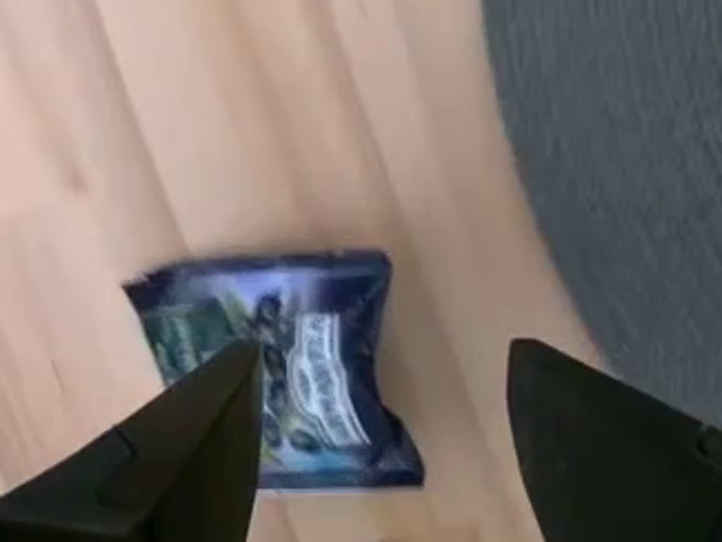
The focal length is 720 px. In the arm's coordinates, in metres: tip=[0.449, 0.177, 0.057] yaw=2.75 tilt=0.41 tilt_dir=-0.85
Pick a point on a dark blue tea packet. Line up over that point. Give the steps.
Dark blue tea packet: at (301, 303)
Spot straight below the gripper: (465, 289)
Gap right in the image ≈ -0.035 m
Gap up in the image ≈ -0.002 m
Image right, in the arm's axes = (cos(yaw), sin(yaw)) = (cos(2.75), sin(2.75)) = (-0.924, 0.382)
Image up, in the arm's axes = (-sin(yaw), cos(yaw)) = (-0.382, -0.924)
Move = gap right × image right + gap up × image up = -0.035 × (-0.924, 0.382) + (-0.002) × (-0.382, -0.924) = (0.033, -0.012) m
New position = tip + move = (0.449, 0.177) + (0.033, -0.012) = (0.482, 0.165) m
Distance to move = √(0.033² + (-0.012)²) = 0.035 m
Lined up already (within 0.02 m)? 0.035 ≥ 0.02, so no
